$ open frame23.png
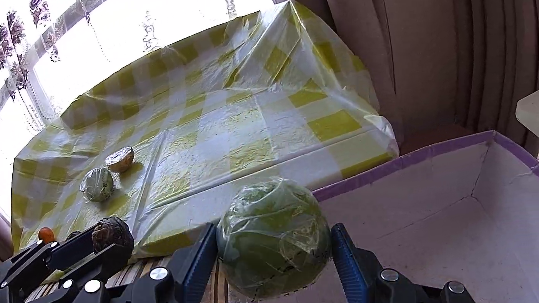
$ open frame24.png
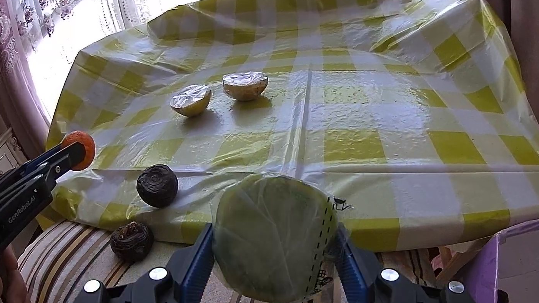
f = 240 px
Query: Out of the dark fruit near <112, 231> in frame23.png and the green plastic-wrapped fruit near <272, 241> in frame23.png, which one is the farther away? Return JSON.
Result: {"result": "dark fruit"}
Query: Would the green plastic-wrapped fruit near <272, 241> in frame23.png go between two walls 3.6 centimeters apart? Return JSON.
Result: {"result": false}
